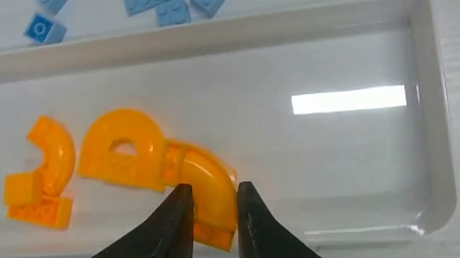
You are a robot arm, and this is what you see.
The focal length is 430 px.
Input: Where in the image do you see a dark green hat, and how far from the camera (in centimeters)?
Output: I don't see the dark green hat anywhere in the frame.
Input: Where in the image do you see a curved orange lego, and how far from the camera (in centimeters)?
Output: column 208, row 172, 15 centimetres
